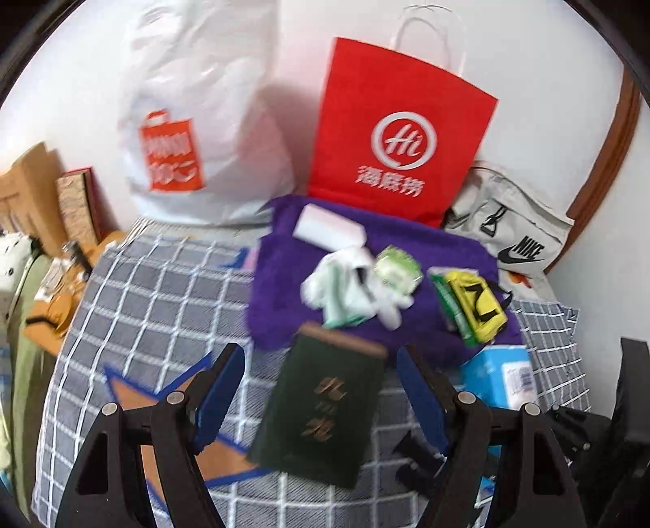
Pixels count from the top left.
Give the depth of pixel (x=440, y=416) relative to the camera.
Estimated at 66 millimetres.
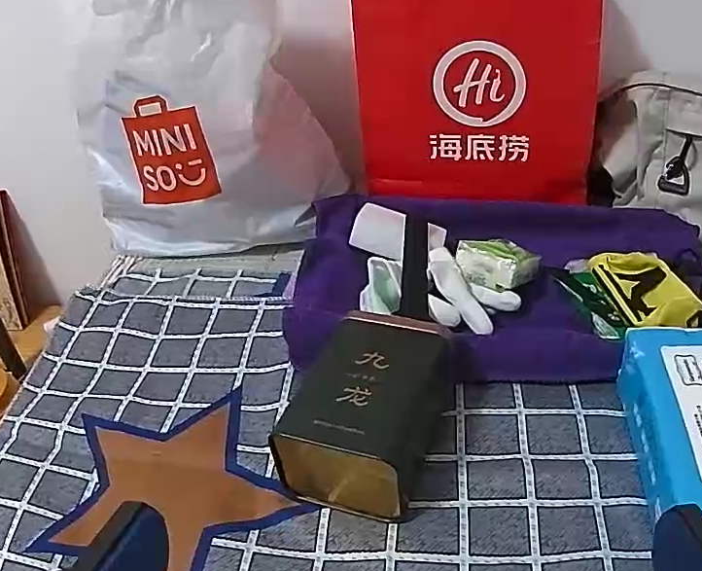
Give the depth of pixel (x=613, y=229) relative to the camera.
Estimated at 557 millimetres.
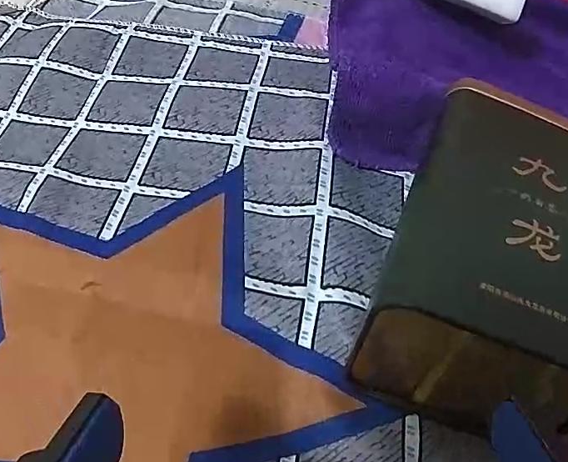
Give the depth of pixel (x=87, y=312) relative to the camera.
Estimated at 181 millimetres.
